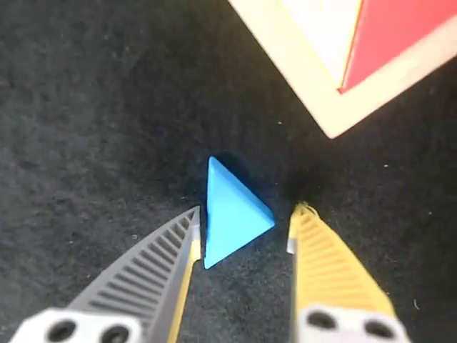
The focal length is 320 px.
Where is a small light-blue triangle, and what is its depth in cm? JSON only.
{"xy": [238, 217], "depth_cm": 11.0}
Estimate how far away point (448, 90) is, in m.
0.101
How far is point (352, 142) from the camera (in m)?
0.109
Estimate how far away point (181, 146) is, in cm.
11.6
